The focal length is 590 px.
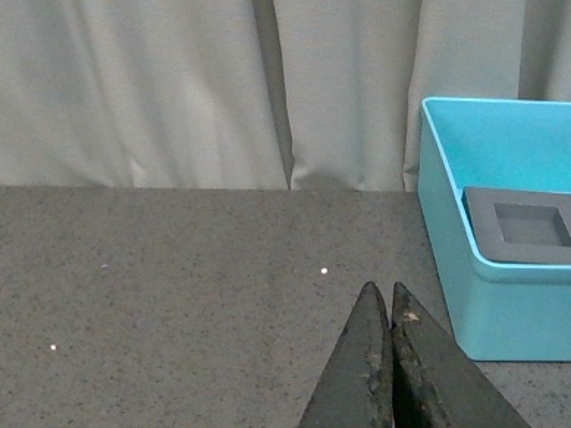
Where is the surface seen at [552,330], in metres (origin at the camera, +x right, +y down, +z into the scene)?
(0.184, 0.080, 0.395)

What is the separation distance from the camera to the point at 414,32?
0.52 m

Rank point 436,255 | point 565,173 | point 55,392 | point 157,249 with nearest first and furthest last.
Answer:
point 55,392 → point 436,255 → point 157,249 → point 565,173

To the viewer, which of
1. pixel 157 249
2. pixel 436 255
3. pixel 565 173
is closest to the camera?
pixel 436 255

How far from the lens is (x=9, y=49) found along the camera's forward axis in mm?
519

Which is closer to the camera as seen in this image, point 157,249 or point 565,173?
point 157,249

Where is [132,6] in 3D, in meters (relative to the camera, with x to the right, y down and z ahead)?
(-0.130, -0.178, 0.502)

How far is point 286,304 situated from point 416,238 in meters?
0.15

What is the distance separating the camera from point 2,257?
52.0cm

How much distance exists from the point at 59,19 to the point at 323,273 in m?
0.32

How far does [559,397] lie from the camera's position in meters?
0.40

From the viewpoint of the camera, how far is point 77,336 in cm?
44.8

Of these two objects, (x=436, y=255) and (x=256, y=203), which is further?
(x=256, y=203)

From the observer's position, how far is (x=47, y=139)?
0.57 metres

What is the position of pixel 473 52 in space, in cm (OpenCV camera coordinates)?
(16.8, -14.5, 51.0)

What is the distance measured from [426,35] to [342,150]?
13.3 cm

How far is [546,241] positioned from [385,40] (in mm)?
231

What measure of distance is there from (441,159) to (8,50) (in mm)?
385

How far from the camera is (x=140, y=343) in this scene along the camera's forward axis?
0.44 m

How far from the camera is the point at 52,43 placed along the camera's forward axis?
525mm

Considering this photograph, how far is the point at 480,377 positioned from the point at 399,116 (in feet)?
1.71

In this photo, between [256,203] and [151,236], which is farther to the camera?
[256,203]

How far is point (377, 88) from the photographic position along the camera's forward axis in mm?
555
